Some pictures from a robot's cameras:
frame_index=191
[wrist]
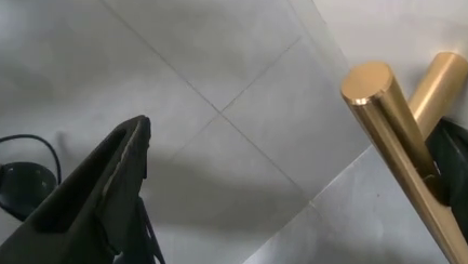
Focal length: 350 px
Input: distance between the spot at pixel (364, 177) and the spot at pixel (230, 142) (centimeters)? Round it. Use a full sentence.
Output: The 3D distance between the spot at pixel (364, 177) and the spot at pixel (230, 142) comes to 37 centimetres.
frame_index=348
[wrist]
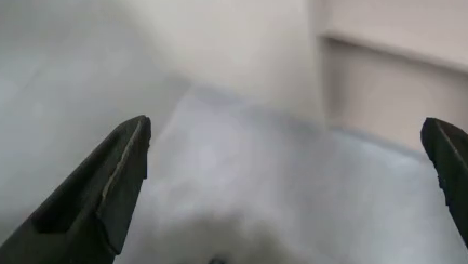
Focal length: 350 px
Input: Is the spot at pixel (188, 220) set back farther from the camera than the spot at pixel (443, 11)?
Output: Yes.
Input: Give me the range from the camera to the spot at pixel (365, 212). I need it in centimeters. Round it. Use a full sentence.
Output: The spot at pixel (365, 212) lies at roughly 72 centimetres from the camera.
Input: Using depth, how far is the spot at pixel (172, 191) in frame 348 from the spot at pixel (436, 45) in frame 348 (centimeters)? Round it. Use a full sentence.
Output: Measured point to point, the spot at pixel (172, 191) in frame 348 and the spot at pixel (436, 45) in frame 348 are 69 centimetres apart.
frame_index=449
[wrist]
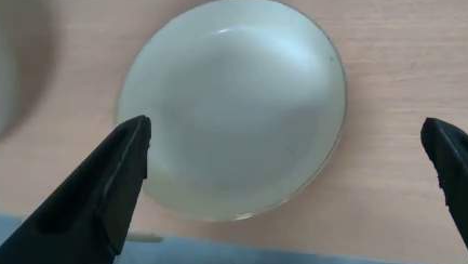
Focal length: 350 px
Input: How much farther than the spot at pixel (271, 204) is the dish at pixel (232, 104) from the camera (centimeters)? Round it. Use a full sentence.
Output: With the spot at pixel (271, 204) set to zero depth, the dish at pixel (232, 104) sits at 4 centimetres.
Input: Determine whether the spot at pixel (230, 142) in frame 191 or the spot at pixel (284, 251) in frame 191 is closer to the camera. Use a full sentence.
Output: Between the spot at pixel (284, 251) in frame 191 and the spot at pixel (230, 142) in frame 191, the nearer to the camera turns out to be the spot at pixel (230, 142) in frame 191.
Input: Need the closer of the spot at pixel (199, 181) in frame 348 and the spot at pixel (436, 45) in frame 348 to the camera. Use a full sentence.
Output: Depth-wise, of the spot at pixel (199, 181) in frame 348 and the spot at pixel (436, 45) in frame 348, the nearer is the spot at pixel (436, 45) in frame 348.
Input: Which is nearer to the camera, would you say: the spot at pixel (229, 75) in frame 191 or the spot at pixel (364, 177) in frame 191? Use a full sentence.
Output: Between the spot at pixel (229, 75) in frame 191 and the spot at pixel (364, 177) in frame 191, the one that comes first in depth is the spot at pixel (229, 75) in frame 191.
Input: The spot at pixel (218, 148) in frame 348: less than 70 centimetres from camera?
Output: No.
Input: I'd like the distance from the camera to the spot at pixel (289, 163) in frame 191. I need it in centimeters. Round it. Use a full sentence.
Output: The spot at pixel (289, 163) in frame 191 has a depth from the camera of 79 centimetres.
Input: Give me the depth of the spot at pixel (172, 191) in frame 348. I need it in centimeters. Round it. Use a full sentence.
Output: From where the picture was taken, the spot at pixel (172, 191) in frame 348 is about 91 centimetres away.
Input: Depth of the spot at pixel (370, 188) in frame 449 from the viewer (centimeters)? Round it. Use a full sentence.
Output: Looking through the camera, the spot at pixel (370, 188) in frame 449 is about 19 centimetres away.
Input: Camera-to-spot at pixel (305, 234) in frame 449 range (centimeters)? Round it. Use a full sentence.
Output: The spot at pixel (305, 234) in frame 449 has a depth from the camera of 19 centimetres.
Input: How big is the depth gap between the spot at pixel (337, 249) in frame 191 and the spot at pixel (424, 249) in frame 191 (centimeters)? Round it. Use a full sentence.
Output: The depth gap between the spot at pixel (424, 249) in frame 191 and the farther spot at pixel (337, 249) in frame 191 is 13 centimetres.
